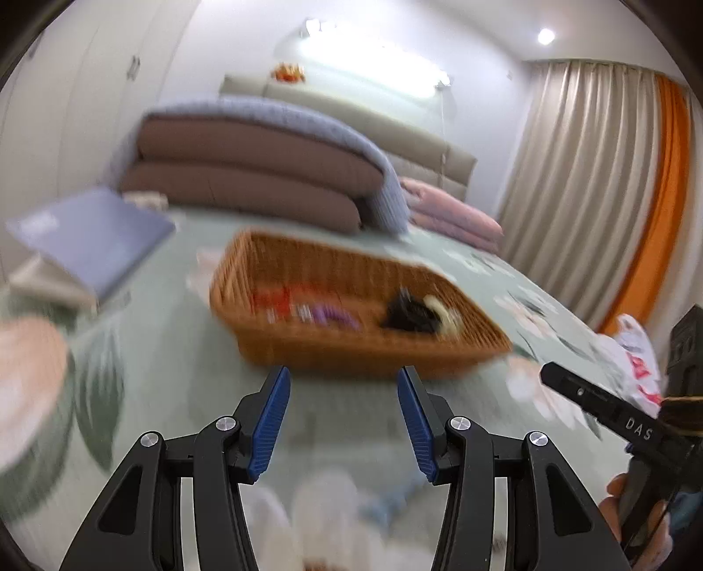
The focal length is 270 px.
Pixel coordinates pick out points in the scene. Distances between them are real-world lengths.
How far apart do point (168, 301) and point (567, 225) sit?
2.122 meters

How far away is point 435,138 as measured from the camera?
162.4cm

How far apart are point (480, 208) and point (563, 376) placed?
2418 millimetres

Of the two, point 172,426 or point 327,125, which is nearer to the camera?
point 172,426

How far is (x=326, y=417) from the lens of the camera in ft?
0.615

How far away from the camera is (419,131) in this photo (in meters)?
1.571

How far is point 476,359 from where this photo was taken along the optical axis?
228 mm

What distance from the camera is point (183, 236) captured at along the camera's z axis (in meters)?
0.383

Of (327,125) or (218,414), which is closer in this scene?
(218,414)

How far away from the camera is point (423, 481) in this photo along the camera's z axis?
156mm

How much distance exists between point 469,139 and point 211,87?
198.5 cm

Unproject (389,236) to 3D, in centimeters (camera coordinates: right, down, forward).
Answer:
(13.3, -19.7, 81.3)

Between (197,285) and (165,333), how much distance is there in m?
0.091

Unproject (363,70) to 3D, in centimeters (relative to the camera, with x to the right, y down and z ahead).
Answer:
(11.9, -161.6, 139.4)

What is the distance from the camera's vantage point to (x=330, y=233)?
2.091 ft

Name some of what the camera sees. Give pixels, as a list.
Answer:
- wicker basket [461, 342]
- curtain [584, 175]

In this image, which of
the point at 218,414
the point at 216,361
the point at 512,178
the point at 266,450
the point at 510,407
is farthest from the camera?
the point at 512,178

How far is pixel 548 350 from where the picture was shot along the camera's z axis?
1.432ft
